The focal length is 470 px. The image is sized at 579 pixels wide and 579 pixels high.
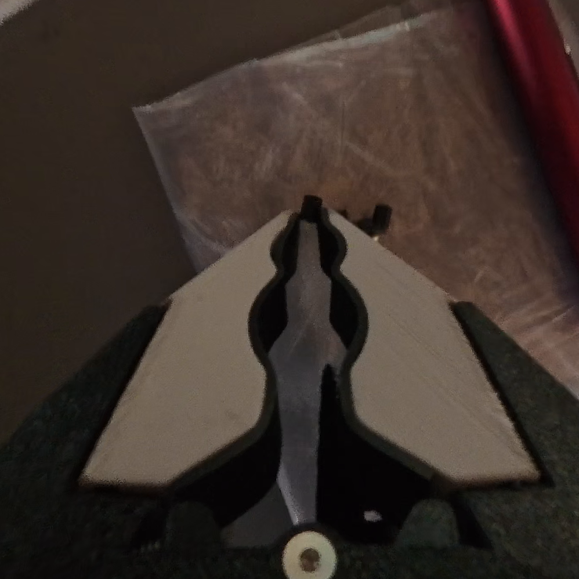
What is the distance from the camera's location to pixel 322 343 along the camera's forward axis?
0.540ft

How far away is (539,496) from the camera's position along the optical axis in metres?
0.062

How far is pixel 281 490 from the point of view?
0.163 meters

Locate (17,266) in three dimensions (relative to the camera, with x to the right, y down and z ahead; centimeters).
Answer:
(-9.4, -0.9, 16.9)

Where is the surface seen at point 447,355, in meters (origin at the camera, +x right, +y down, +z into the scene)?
(0.028, 0.011, 0.082)

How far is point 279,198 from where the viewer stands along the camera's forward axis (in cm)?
16.8

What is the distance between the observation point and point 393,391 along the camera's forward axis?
76mm

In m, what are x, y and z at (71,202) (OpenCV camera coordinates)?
(-0.077, -0.032, 0.170)

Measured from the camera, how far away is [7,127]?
0.172 meters

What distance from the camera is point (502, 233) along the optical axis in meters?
0.166

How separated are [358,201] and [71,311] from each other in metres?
0.108

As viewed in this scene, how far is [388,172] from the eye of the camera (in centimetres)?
16.8

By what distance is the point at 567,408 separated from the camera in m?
0.072
